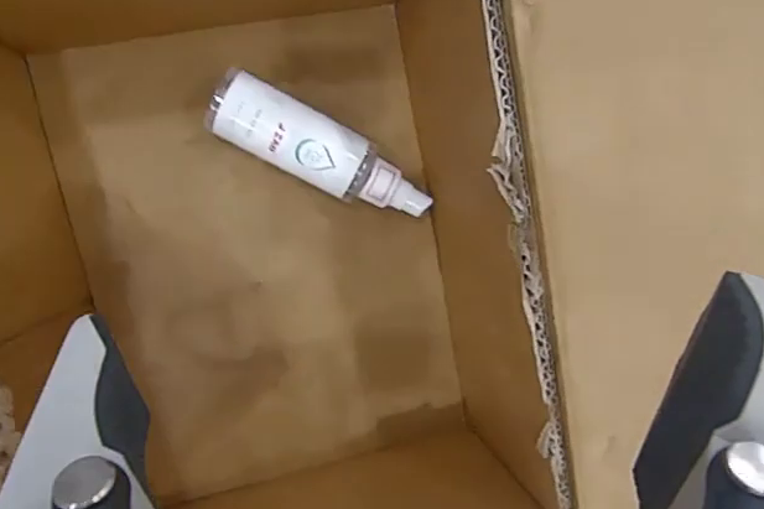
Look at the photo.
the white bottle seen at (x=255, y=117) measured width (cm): 3.7
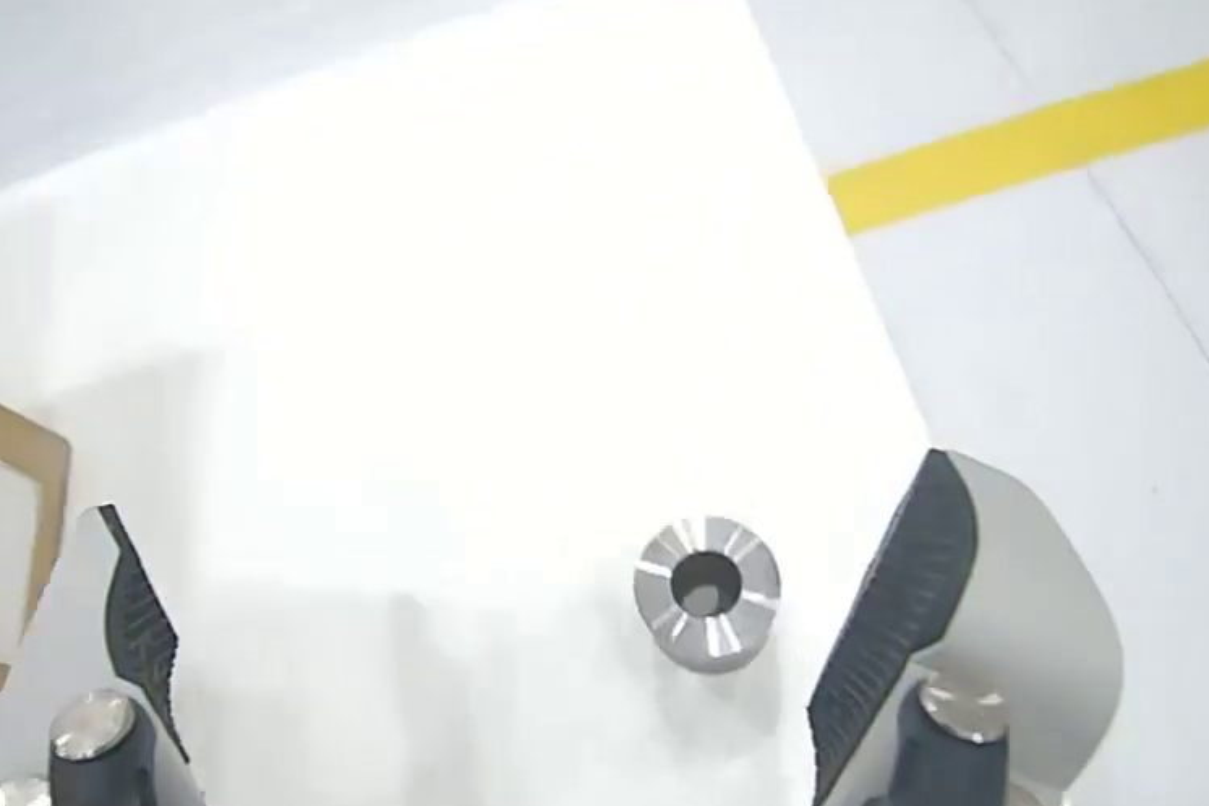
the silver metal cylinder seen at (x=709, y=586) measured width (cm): 3.9
